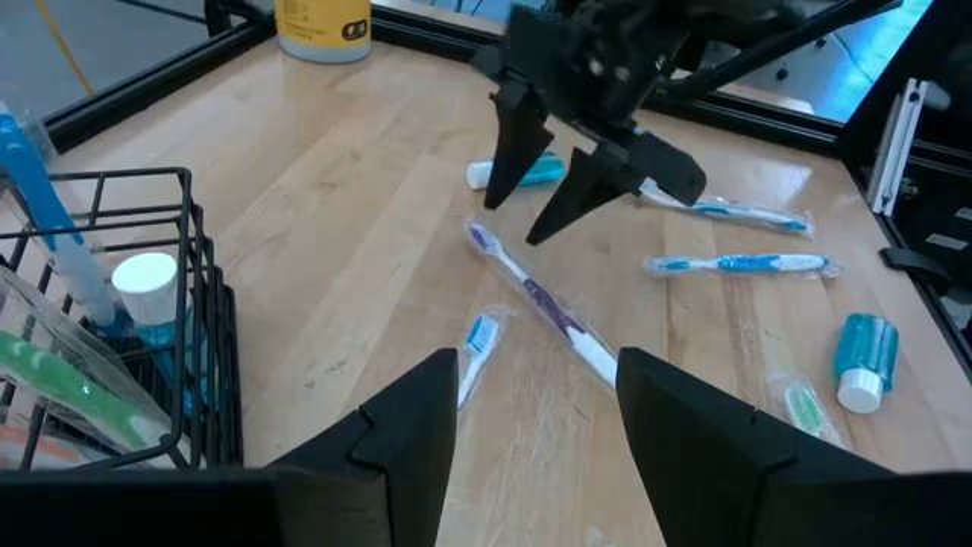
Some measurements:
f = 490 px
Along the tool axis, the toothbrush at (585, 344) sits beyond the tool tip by 20 cm.
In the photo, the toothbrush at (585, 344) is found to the right of the gripper.
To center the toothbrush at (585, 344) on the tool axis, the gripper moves 5 cm to the right and 10 cm down.
